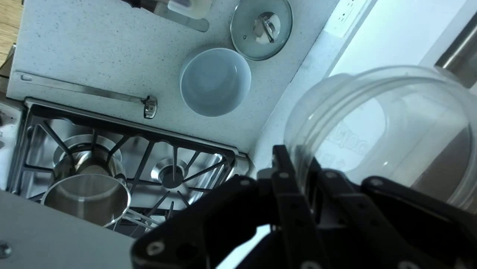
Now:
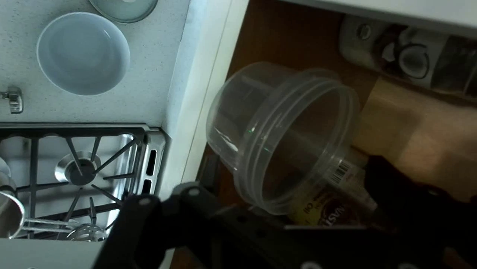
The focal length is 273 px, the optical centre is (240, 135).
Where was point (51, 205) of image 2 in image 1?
[140, 198]
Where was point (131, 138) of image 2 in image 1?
[220, 158]
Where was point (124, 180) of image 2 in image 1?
[201, 193]
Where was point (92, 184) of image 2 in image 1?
[178, 190]
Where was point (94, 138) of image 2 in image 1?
[194, 151]
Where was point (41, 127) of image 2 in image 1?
[158, 132]
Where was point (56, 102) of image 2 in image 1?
[176, 114]
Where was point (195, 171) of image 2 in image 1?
hidden
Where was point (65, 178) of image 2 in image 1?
[157, 178]
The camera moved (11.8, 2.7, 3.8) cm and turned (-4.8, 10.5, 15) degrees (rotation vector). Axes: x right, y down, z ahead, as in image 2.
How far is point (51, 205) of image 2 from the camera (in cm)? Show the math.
In image 1: (140, 198)
Lens distortion: small
Corrected for the turn = (140, 198) rotated by (4.8, -10.5, -15) degrees = (101, 210)
Parallax in x = 101 - 51 = 50 px
Pixels from centre = 101 - 240 = -139 px
Depth = (focal length × move right - pixels from centre × move ahead) / parallax = (273 × 11.8 - (-139) × 3.8) / 50 = (3221.4 - (-528.2)) / 50 = 3749.6 / 50 = 75.0 cm
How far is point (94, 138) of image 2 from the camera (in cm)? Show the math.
In image 1: (194, 151)
Lens distortion: small
Corrected for the turn = (194, 151) rotated by (4.8, -10.5, -15) degrees = (144, 147)
Parallax in x = 144 - 94 = 50 px
Pixels from centre = 144 - 240 = -96 px
Depth = (focal length × move right - pixels from centre × move ahead) / parallax = (273 × 11.8 - (-96) × 3.8) / 50 = (3221.4 - (-364.8)) / 50 = 3586.2 / 50 = 71.7 cm
